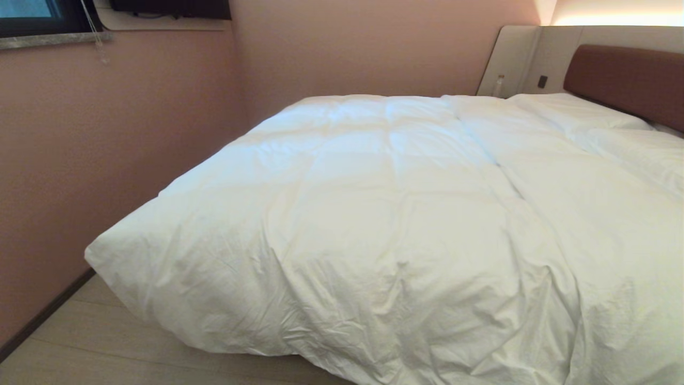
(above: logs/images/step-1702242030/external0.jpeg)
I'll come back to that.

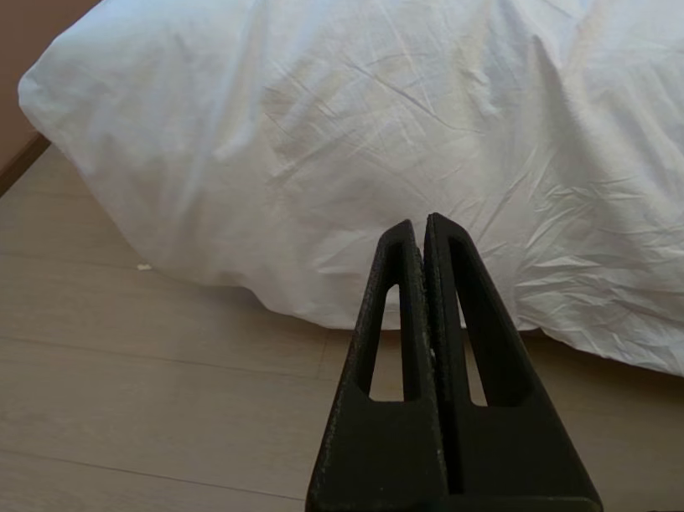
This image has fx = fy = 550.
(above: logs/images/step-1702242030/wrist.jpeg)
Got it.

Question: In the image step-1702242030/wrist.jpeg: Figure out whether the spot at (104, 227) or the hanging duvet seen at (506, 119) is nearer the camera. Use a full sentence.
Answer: From the camera's viewpoint, the closer of the hanging duvet seen at (506, 119) and the spot at (104, 227) is the hanging duvet seen at (506, 119).

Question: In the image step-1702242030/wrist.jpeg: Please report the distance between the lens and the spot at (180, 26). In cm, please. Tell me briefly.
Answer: The spot at (180, 26) is at a depth of 61.9 centimetres.

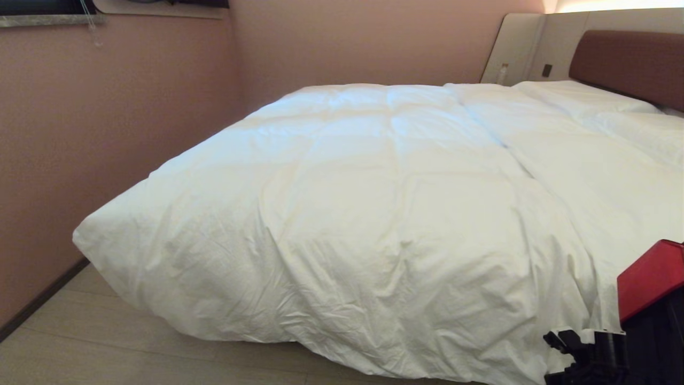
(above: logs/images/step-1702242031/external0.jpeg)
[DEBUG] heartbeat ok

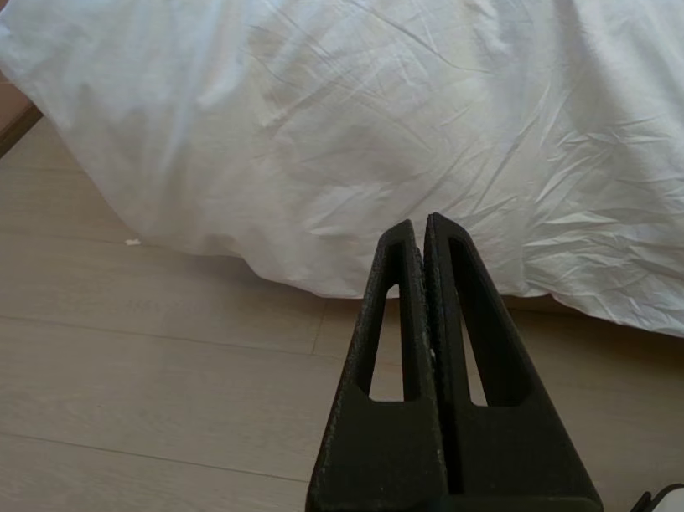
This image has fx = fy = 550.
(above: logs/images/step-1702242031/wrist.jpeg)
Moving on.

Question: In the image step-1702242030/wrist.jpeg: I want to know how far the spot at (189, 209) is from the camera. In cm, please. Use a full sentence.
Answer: The camera sees the spot at (189, 209) at a depth of 70.4 centimetres.

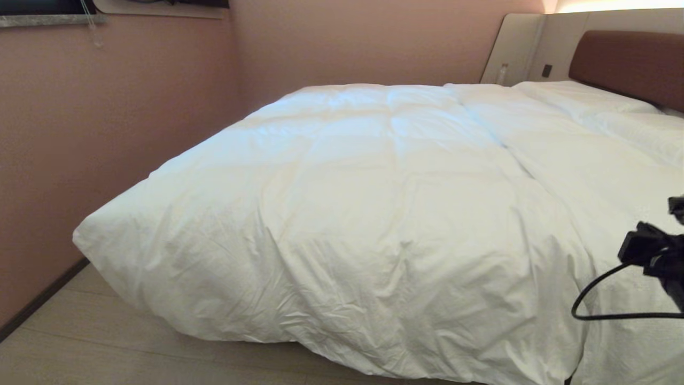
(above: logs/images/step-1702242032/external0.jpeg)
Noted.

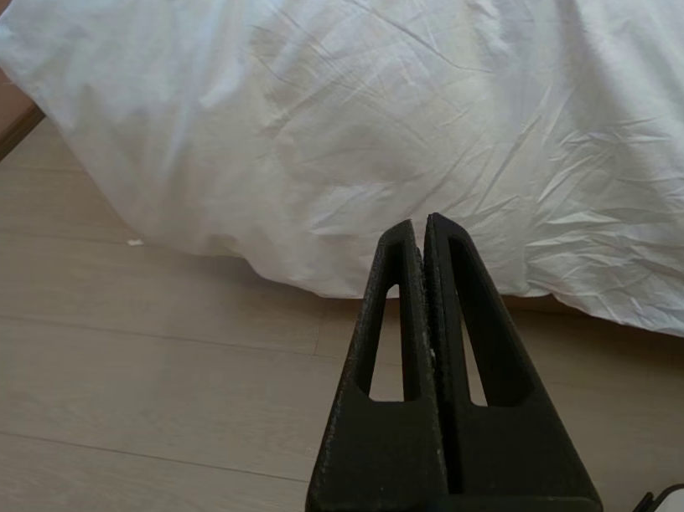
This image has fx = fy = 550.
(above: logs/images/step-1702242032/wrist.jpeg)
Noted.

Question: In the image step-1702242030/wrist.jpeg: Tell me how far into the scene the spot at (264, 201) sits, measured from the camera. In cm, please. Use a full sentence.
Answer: Measured from the camera, the spot at (264, 201) is 66.8 centimetres away.

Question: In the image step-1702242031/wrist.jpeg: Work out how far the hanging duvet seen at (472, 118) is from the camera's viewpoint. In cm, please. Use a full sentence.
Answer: From the lens, the hanging duvet seen at (472, 118) is about 53.3 centimetres away.

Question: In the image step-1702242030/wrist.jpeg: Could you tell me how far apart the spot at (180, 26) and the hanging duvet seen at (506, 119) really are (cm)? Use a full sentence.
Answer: A straight line from the spot at (180, 26) to the hanging duvet seen at (506, 119) would be 37.0 centimetres long.

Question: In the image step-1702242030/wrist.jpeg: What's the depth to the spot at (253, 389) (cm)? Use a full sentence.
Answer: The camera is separated from the spot at (253, 389) by 92.9 centimetres.

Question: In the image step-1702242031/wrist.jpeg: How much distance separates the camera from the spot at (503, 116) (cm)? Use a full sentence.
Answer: Relative to the camera, the spot at (503, 116) sits at a depth of 52.5 centimetres.

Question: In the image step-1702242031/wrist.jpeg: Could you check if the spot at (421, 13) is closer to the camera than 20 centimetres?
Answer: Nope.

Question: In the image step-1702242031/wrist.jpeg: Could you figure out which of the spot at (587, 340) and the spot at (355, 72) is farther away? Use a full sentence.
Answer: Measured from the camera, the farther of the spot at (587, 340) and the spot at (355, 72) is the spot at (587, 340).

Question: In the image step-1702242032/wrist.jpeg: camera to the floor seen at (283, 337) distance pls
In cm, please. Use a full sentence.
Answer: As far as I can tell, the floor seen at (283, 337) is 91.4 centimetres from the camera.

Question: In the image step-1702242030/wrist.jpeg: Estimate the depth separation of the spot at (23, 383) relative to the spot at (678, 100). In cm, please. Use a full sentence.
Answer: Seen from the camera, the spot at (23, 383) lies further off than the spot at (678, 100) by about 48.3 centimetres.

